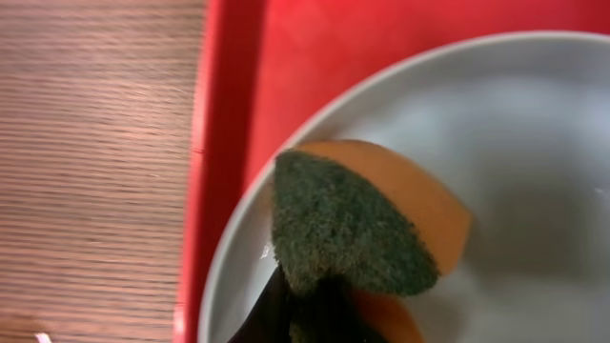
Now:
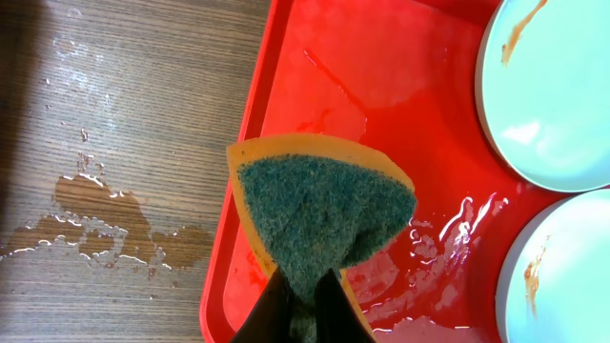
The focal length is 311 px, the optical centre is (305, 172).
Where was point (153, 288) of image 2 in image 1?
out of view
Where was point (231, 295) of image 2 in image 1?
out of view
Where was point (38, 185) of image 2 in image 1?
out of view
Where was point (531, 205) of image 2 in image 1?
out of view
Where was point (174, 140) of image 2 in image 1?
[95, 218]
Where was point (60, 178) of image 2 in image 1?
out of view
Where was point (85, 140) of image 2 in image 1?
out of view
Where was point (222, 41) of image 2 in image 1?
[153, 18]
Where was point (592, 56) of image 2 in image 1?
out of view
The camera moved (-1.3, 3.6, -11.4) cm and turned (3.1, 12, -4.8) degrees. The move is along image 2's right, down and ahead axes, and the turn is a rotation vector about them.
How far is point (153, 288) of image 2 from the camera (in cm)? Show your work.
Same point in image 1: out of view, so can't triangulate
Depth ≈ 21.0 cm
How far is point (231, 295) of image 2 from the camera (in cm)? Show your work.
Same point in image 1: out of view, so can't triangulate
Depth ≈ 21.8 cm
